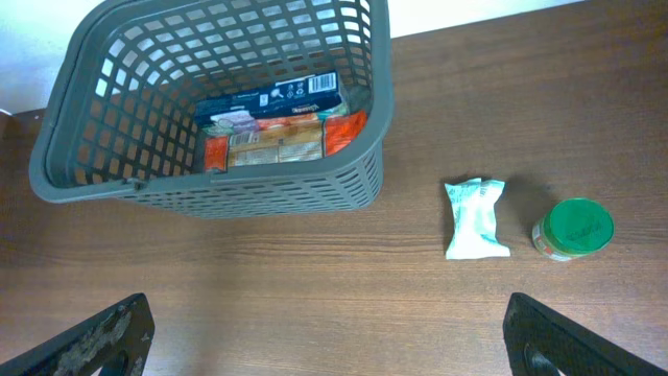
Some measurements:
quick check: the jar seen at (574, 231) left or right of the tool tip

right

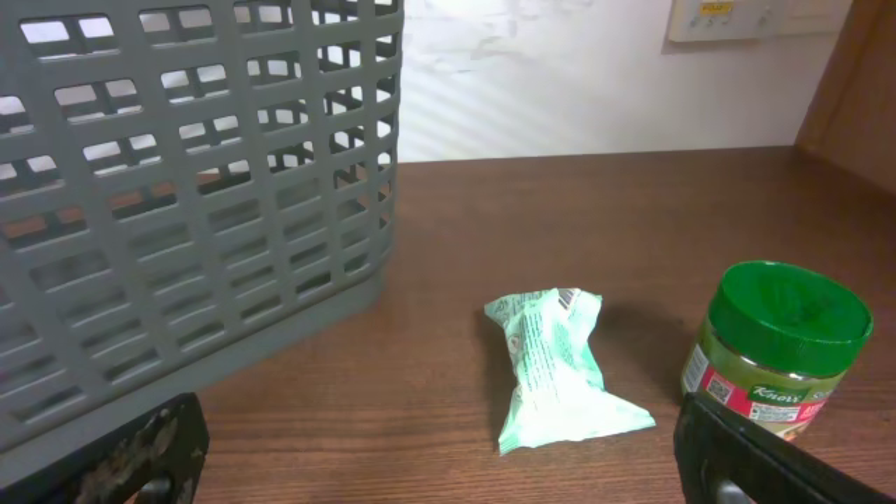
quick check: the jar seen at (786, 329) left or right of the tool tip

right

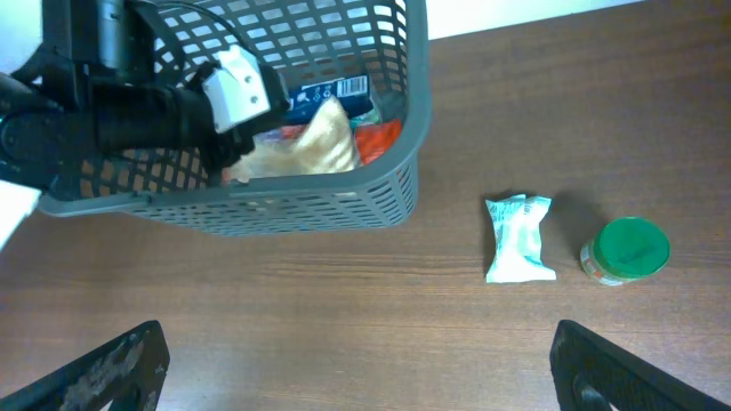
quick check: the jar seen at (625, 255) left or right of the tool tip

right

